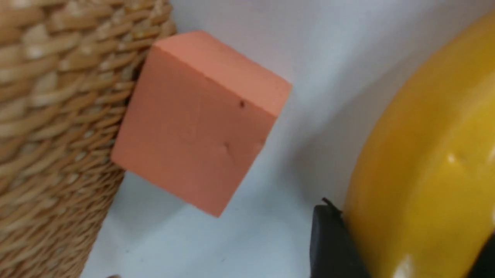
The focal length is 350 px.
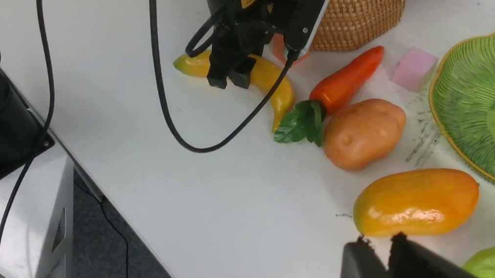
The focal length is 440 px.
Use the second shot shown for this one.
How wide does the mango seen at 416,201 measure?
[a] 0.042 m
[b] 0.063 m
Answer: [b] 0.063 m
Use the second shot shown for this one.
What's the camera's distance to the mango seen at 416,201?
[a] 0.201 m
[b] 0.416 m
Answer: [b] 0.416 m
